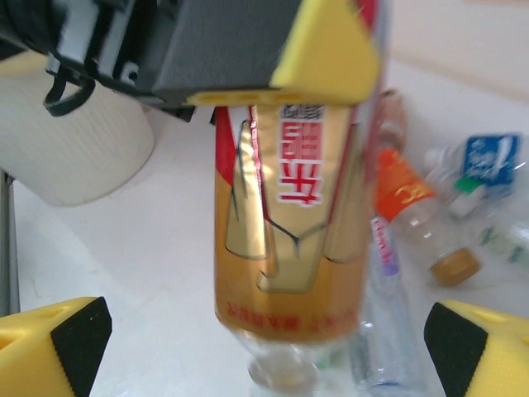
Which half of the photo should I crop off to remove the brown cap near (455, 265), left or right? right
Would you agree or disagree that, from the camera's view, the orange-labelled bottle near (405, 194) is not on the gripper's right? disagree
Which half of the picture would contain the brown cap near (455, 265), left or right, after a flip that keeps the left and right edges where they are? right
If the image were flipped top to bottom before planning, on which side, left or right, would the orange-labelled bottle near (405, 194) appear? right
